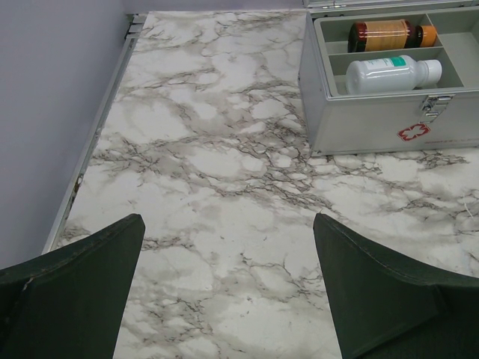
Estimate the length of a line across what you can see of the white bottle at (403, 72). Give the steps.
Physical size ≈ 10.6 cm
Edge pixels: (347, 79), (442, 68)
Size in pixels = √((442 - 347)² + (79 - 68)²) = 96 px
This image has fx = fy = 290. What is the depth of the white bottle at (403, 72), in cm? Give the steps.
Distance from the camera = focal length · physical size / size in pixels = 290 · 10.6 / 96 = 32.0 cm
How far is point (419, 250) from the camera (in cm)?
35.6
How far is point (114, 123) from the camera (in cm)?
47.5
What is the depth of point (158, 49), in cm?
54.9
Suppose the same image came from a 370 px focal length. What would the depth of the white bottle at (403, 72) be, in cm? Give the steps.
Distance from the camera = focal length · physical size / size in pixels = 370 · 10.6 / 96 = 40.9 cm
